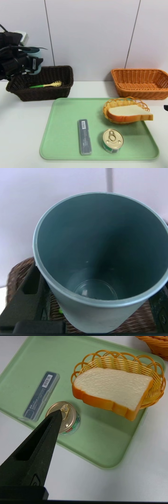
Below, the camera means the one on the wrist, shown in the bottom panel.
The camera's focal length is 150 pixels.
Prompt: Does the case at x=41, y=395 fit in 8 centimeters of space side to side? Write 1 for yes and 0 for no.
Response: 1

Prompt: Measure longest side of the case at x=41, y=395. Answer in centimeters.
Response: I'd say 12.8 centimeters.

Prompt: Find the distance between the table at x=166, y=466 and the camera. Answer in centimeters.
Response: It's roughly 27.4 centimeters from the lens.

